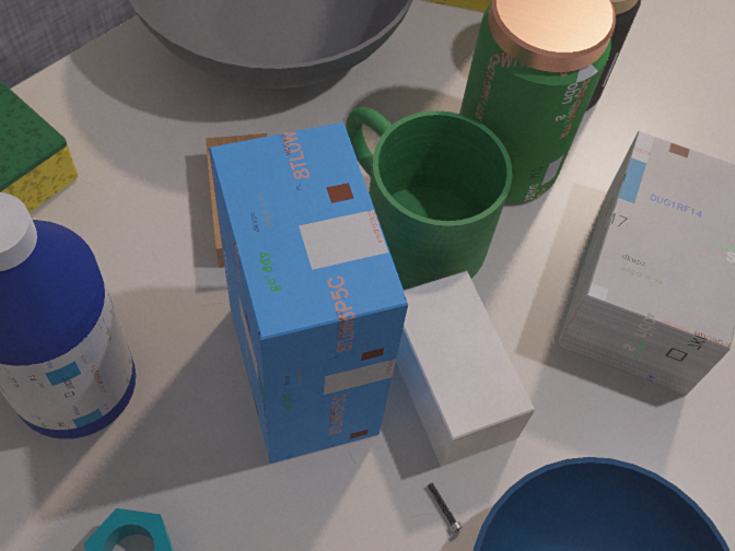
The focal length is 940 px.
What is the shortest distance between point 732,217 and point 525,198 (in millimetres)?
126

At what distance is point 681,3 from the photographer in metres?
0.701

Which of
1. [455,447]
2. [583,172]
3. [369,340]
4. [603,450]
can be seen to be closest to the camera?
[369,340]

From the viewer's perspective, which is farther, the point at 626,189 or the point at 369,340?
the point at 626,189

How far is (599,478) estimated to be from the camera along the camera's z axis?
1.589ft

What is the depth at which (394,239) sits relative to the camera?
0.529m

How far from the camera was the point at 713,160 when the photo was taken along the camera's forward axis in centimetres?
54.7

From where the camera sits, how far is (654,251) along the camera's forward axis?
1.684 ft

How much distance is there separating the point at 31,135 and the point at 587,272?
33.3 cm

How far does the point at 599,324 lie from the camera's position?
1.690 feet

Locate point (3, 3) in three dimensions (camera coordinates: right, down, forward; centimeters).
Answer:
(-39.9, -29.9, 104.3)

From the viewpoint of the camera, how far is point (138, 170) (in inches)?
23.44

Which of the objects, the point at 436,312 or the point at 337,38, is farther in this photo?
the point at 337,38

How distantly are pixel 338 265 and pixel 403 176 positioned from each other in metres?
0.204

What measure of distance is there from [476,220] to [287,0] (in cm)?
26.2

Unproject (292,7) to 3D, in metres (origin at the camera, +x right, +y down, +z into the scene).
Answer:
(-0.053, -0.190, 0.666)

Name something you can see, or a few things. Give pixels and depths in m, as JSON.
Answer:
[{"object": "bottle", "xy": [38, 317], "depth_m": 0.405}, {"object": "block", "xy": [459, 371], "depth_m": 0.493}, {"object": "mug", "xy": [434, 186], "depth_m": 0.597}, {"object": "box", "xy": [666, 265], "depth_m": 0.510}]

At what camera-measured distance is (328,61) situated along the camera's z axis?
1.849ft
